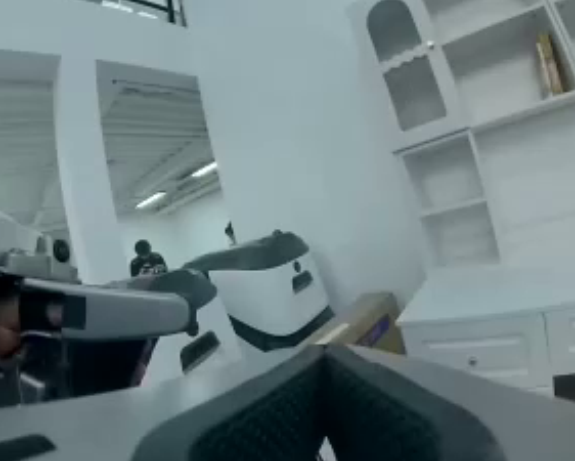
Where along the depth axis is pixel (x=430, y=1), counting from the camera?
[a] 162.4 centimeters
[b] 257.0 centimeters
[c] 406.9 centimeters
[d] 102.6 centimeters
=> d
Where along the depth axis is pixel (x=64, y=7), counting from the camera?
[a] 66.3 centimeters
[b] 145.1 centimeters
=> b
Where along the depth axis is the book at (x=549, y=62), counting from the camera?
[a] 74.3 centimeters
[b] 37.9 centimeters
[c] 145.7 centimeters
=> a
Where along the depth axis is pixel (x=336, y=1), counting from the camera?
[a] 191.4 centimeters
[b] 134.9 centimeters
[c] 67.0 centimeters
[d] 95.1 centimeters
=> b
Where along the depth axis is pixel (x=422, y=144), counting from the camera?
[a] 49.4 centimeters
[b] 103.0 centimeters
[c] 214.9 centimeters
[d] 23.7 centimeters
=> b
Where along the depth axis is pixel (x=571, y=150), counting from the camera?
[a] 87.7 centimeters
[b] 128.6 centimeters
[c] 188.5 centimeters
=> a
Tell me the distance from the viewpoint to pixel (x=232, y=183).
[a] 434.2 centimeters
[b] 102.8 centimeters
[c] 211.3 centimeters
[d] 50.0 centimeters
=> c
